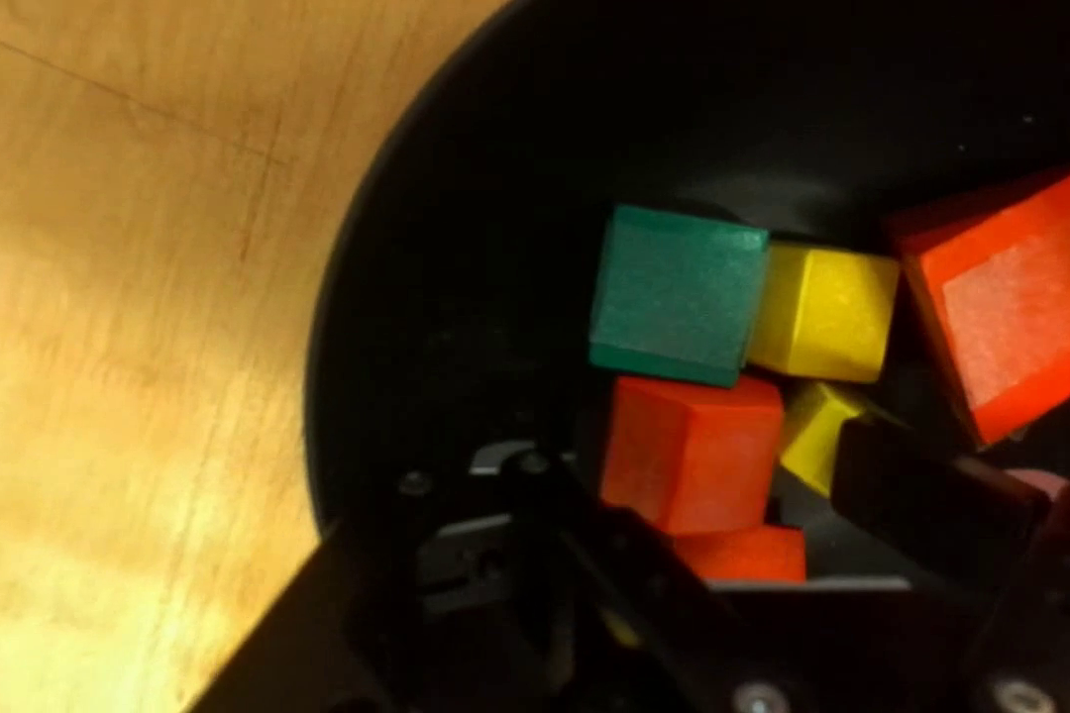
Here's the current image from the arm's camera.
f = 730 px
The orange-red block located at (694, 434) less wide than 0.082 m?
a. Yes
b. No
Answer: a.
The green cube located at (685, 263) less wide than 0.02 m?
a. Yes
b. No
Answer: b.
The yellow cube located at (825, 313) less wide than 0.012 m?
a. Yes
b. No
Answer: b.
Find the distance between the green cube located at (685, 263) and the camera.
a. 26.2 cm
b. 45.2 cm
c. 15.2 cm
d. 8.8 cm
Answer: c.
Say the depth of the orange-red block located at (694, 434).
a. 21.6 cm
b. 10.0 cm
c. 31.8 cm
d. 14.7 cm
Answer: d.
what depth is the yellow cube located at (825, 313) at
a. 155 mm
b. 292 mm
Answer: a.
